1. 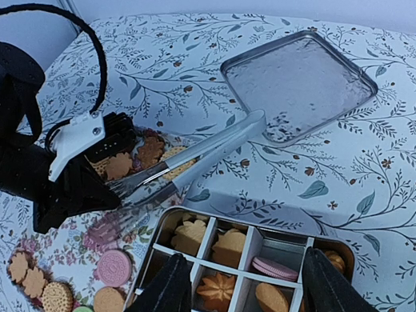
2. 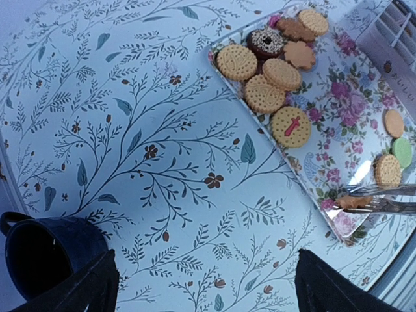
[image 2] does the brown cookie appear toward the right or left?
Right
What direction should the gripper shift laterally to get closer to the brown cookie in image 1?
Left
